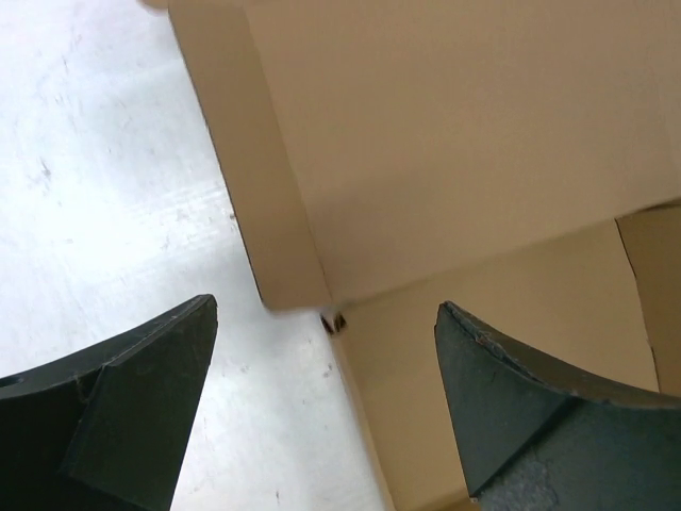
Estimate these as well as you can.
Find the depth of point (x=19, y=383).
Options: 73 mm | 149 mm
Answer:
73 mm
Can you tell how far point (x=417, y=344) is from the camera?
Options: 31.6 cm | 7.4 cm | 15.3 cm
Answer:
31.6 cm
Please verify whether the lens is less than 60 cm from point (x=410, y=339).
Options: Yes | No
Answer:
Yes
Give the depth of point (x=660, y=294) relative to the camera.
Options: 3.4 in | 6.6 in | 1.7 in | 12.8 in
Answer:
12.8 in
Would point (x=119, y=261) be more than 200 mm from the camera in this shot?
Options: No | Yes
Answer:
Yes
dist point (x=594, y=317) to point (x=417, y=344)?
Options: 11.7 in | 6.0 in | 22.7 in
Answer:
6.0 in
